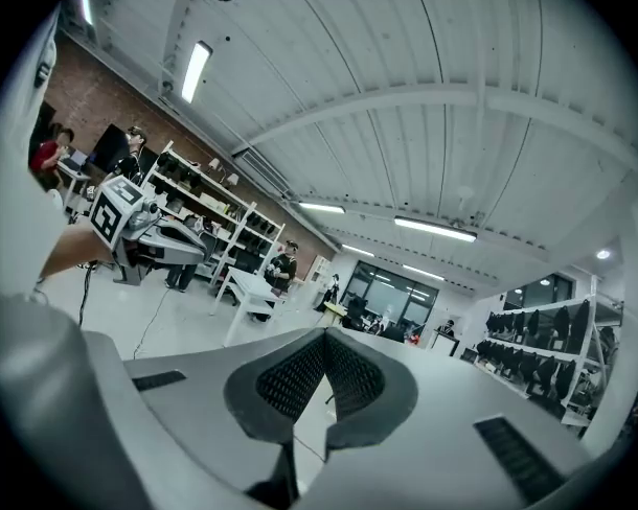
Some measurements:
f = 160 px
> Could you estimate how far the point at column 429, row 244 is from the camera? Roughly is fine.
About 127 in
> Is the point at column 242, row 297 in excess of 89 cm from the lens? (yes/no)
Yes
